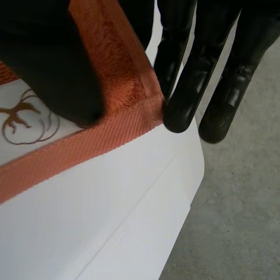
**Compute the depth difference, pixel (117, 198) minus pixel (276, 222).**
-32.5 centimeters

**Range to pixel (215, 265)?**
75.1 centimeters

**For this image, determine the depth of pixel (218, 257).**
73.2 centimeters

